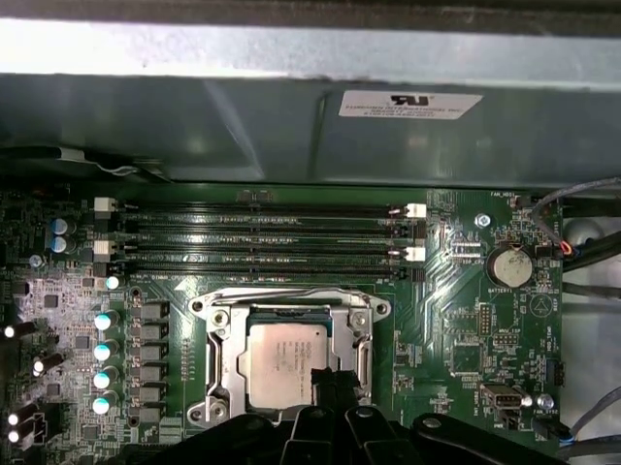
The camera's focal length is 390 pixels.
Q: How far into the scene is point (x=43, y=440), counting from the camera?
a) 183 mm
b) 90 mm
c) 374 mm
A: a
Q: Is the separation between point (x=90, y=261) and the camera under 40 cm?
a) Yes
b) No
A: a
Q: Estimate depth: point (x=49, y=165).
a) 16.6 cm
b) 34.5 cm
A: a
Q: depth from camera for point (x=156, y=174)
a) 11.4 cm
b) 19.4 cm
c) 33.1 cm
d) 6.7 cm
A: b
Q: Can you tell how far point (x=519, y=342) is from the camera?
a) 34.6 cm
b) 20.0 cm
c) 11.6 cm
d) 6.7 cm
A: b
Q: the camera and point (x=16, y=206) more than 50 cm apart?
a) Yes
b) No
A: b
